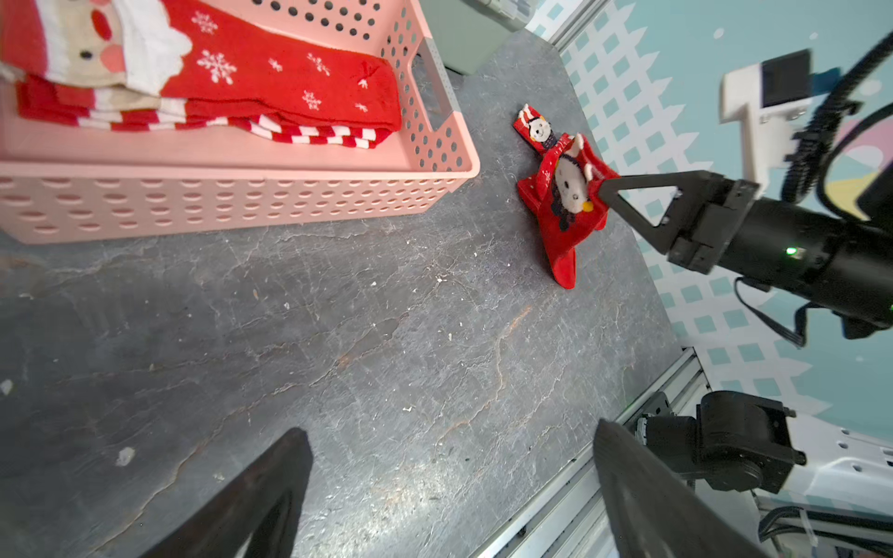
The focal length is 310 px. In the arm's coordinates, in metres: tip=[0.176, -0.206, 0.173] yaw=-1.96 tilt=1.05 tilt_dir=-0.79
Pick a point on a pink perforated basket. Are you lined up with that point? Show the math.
Pink perforated basket: pixel (88, 184)
Spot straight below the gripper: (319, 440)
Gap right in the picture ≈ -0.132 m
Gap up in the picture ≈ 0.096 m
Picture right, in the arm's axes = (cos(yaw), sin(yaw)) = (cos(-1.96), sin(-1.96)) = (-0.379, -0.925)
Picture up, in the arm's axes = (-sin(yaw), cos(yaw)) = (0.925, -0.379)
Move = gap right * picture right + gap up * picture up = -0.132 * (-0.379, -0.925) + 0.096 * (0.925, -0.379) = (0.139, 0.086) m
New position = tip + move = (0.176, -0.206) + (0.139, 0.086) = (0.315, -0.120) m
Length of the move = sqrt(0.139^2 + 0.086^2) = 0.163 m
Lined up (within 0.02 m)? 0.163 >= 0.02, so no
